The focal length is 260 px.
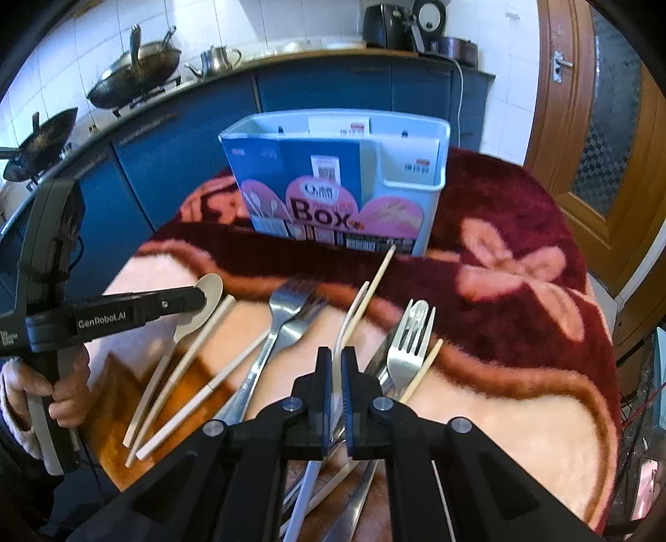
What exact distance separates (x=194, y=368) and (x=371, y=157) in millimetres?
197

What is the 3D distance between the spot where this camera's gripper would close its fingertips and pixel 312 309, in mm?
62

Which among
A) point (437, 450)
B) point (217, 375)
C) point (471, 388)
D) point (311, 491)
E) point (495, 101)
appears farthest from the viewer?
point (495, 101)

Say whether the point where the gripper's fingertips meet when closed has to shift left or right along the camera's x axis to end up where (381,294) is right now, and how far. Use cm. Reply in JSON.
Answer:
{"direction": "right", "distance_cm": 3.5}

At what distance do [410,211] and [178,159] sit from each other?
58.9 cm

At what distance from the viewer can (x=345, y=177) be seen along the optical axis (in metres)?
0.17

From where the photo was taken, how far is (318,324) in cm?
18.2

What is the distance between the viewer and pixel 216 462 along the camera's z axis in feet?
0.17

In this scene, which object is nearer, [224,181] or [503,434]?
[503,434]

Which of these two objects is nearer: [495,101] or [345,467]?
[345,467]

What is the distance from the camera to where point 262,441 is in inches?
2.40

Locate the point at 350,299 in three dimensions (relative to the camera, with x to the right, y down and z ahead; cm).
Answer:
(1.3, 0.7, 19.2)

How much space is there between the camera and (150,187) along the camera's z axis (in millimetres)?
475

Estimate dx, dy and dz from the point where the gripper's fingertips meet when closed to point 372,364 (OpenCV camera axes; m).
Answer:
(0.024, 0.011, 0.028)

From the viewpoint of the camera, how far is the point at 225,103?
0.45 meters

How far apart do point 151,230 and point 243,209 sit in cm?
43.6

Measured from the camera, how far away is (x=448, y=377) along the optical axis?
0.15 metres

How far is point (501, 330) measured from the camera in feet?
0.53

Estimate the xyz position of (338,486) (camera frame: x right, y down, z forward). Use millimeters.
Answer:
(2, 109, 111)

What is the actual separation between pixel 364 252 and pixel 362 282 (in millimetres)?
37

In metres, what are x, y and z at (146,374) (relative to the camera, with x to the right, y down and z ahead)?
(-0.158, 0.072, 0.164)

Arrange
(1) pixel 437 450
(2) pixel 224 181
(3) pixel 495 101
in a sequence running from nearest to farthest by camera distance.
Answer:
(1) pixel 437 450 < (2) pixel 224 181 < (3) pixel 495 101

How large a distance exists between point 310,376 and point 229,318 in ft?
0.41

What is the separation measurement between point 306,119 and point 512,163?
401mm

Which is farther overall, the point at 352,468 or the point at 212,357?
the point at 212,357

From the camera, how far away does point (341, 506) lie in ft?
0.34

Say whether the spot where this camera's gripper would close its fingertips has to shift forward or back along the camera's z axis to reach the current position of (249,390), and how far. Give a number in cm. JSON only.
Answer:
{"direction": "forward", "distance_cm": 2.0}
